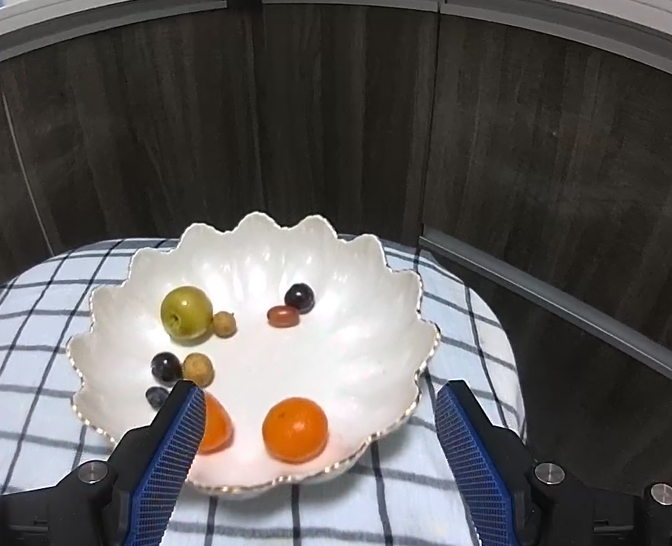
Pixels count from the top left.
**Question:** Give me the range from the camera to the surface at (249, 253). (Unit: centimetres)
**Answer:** 41.9 centimetres

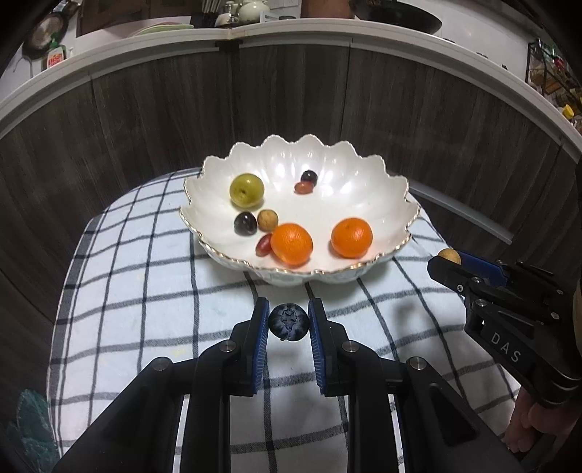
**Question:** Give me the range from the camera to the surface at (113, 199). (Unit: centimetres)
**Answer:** 42.4 centimetres

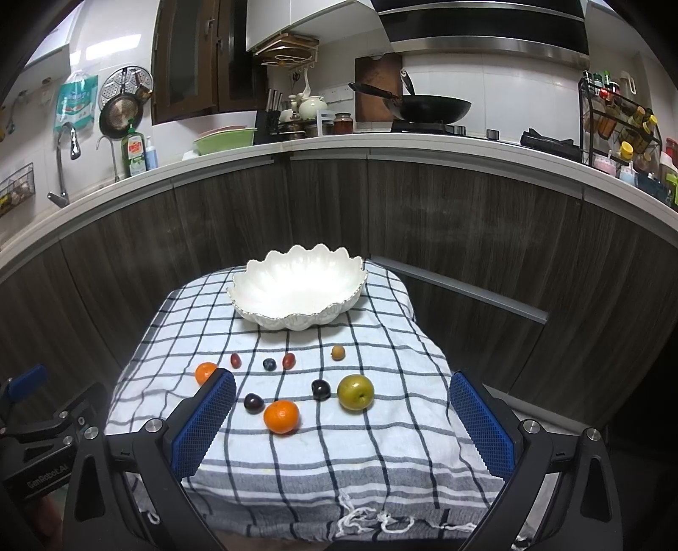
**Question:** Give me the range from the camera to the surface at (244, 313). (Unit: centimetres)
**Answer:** 43.2 centimetres

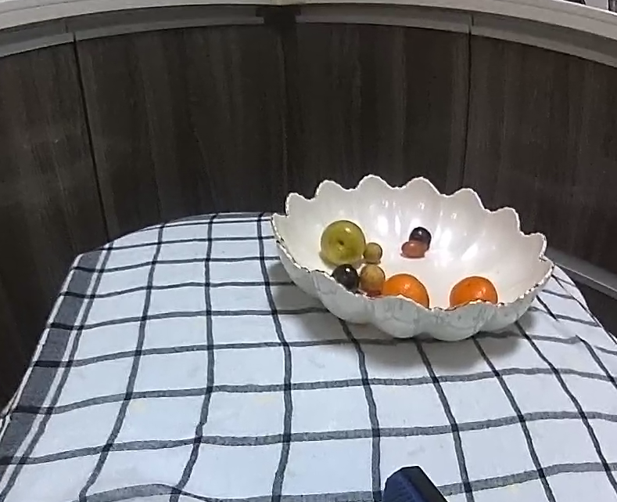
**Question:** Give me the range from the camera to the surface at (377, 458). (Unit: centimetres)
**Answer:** 29.3 centimetres

